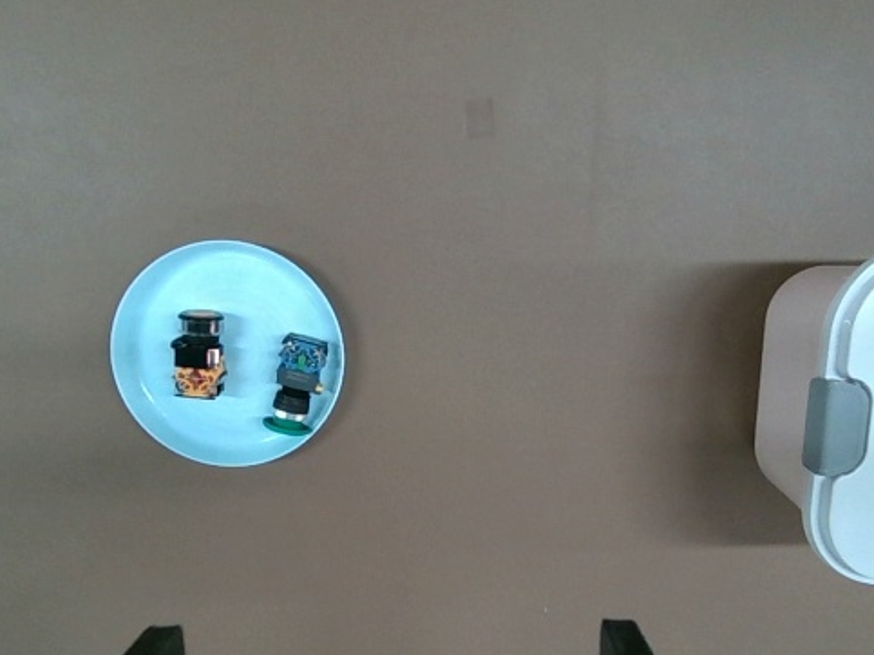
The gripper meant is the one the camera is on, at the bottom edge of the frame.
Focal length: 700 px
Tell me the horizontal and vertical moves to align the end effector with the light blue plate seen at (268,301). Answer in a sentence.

To point right at the light blue plate, I need to shift 131 mm left and 83 mm up.

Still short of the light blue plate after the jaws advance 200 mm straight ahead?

yes

